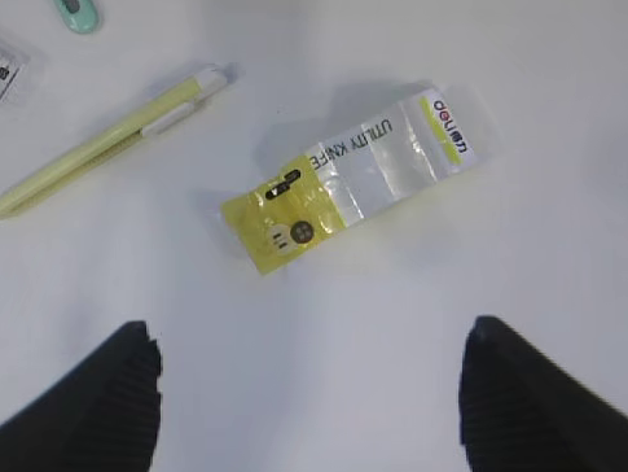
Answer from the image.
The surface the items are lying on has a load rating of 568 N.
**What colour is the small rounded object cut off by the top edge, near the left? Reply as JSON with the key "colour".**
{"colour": "teal"}

**How much distance lies between the point at (348,178) and pixel (109,464), point to point? Roughly is fine.**
Approximately 197 mm.

**pixel (109,464) further from lens than pixel (178,66)**
No.

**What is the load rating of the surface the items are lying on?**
568 N

**how far away is the point at (348,178) from the camera in this shot
Roughly is fine.**
It's roughly 278 mm from the lens.

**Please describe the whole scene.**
A plastic packet labelled "UTILITY KNIFE" lies on a pale, plain surface, with a slim yellow pen-shaped item to its left. Parts of two other small items show near the top left corner. Two dark gripper fingers reach in from the bottom corners.

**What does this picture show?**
It shows a utility knife packet and a few small items on a pale surface, seen from above between two dark gripper fingers.

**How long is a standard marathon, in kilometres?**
About 42.2 kilometres

